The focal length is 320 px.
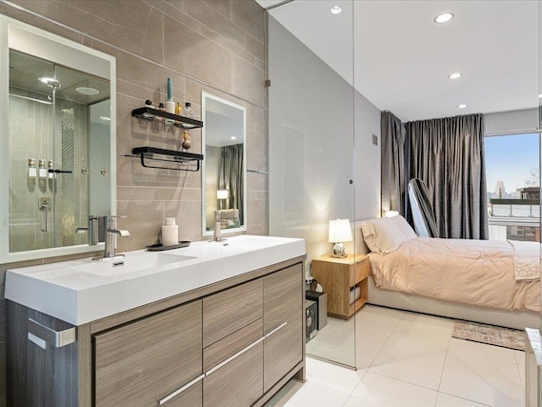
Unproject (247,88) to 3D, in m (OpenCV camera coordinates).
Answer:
(-0.18, -0.88, 2.42)

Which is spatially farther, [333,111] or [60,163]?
[333,111]

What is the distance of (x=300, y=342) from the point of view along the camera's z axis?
6.67 feet

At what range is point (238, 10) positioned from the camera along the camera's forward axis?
2344 mm

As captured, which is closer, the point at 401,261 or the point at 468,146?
the point at 401,261

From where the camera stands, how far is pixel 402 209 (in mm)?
5851

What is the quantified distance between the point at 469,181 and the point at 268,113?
451cm

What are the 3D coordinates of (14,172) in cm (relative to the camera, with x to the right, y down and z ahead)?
(-97, -12, 120)

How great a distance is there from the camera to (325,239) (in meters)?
2.67

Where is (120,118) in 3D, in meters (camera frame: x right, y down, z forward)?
(-0.74, -0.42, 1.55)

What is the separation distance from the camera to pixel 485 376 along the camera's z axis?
85.6 inches

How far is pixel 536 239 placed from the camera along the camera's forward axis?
5.22 m

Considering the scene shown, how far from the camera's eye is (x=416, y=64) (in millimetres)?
3450

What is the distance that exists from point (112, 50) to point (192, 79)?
0.52 metres

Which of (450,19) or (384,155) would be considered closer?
(450,19)

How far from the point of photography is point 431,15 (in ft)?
8.37

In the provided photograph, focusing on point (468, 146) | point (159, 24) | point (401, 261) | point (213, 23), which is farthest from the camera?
point (468, 146)

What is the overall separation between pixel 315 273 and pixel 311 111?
1.34 meters

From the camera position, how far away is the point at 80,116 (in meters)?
1.40

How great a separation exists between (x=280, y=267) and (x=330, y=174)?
1.08 meters

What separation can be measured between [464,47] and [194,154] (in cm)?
290

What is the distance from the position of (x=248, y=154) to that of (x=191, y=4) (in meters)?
1.02

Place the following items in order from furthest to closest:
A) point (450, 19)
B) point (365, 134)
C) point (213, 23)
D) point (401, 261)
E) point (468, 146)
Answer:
point (468, 146) > point (365, 134) > point (401, 261) > point (450, 19) > point (213, 23)
